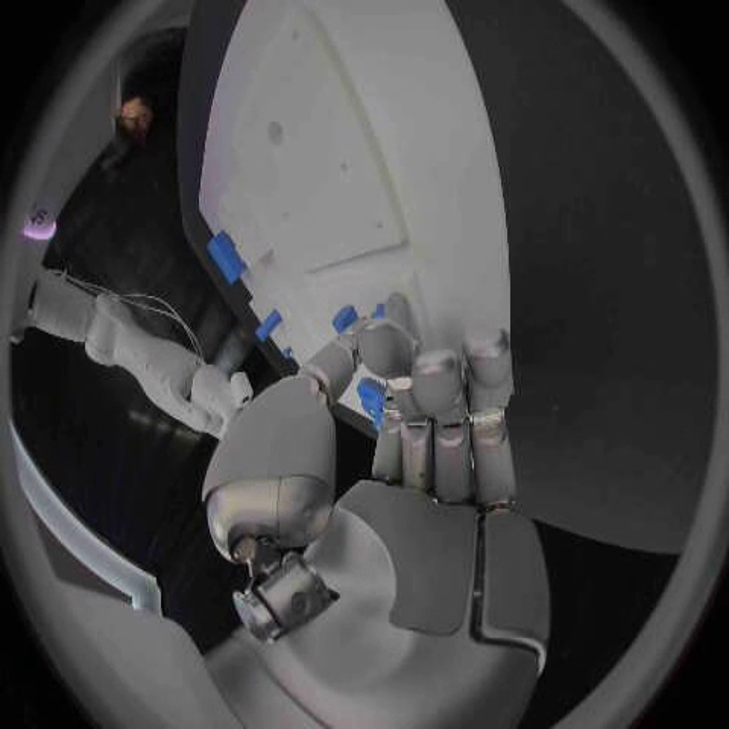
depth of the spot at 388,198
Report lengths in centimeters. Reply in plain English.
In camera coordinates, the spot at 388,198 has a depth of 9.0 cm.

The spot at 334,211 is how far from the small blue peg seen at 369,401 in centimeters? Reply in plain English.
The segment joining the small blue peg seen at 369,401 and the spot at 334,211 has a length of 17.8 cm.

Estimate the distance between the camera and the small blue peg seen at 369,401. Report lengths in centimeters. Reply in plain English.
The camera's distance to the small blue peg seen at 369,401 comes out to 24.9 cm.

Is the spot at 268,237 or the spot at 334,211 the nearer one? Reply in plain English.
Between the spot at 268,237 and the spot at 334,211, the one closer to the camera is the spot at 334,211.

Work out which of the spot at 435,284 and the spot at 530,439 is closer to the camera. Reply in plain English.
From the camera's viewpoint, the closer of the spot at 435,284 and the spot at 530,439 is the spot at 435,284.

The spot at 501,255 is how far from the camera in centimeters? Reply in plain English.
The range from the camera to the spot at 501,255 is 8.0 cm.

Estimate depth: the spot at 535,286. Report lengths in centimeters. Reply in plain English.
Relative to the camera, the spot at 535,286 sits at a depth of 8.0 cm.

